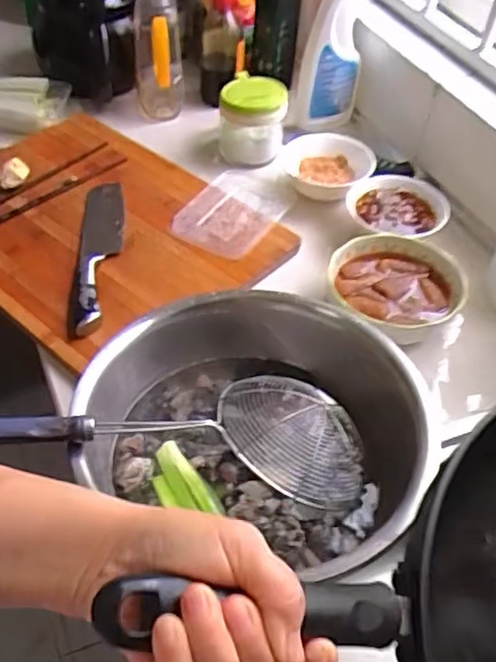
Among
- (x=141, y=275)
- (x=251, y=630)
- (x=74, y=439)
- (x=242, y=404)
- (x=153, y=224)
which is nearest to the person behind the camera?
(x=251, y=630)

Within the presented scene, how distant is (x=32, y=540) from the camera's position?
282 mm

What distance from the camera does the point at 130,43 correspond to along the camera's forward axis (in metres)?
1.096

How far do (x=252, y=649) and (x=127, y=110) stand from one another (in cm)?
105.4

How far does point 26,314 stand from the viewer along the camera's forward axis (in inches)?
28.22

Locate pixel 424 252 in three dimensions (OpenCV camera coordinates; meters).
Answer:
(0.211, -0.093, 0.789)

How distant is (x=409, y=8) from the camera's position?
1016 mm

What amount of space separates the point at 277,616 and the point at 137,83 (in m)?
1.017

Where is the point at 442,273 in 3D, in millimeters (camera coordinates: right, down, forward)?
(232, -67, 787)

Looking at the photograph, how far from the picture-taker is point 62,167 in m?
0.934

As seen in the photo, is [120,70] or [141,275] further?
[120,70]

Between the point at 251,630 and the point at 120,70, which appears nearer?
the point at 251,630

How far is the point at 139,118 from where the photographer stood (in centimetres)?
108.6

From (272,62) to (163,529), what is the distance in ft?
3.197

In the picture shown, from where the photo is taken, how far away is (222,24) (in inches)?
41.62

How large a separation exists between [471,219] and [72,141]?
1.957 ft

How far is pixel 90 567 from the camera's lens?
0.896 ft

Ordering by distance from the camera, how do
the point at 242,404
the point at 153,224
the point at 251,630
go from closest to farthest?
the point at 251,630, the point at 242,404, the point at 153,224

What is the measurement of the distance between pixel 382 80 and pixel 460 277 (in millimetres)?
399

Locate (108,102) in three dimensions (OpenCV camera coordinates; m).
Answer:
(-0.239, -0.385, 1.091)

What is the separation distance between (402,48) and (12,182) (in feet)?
1.941

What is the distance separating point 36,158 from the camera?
36.31 inches
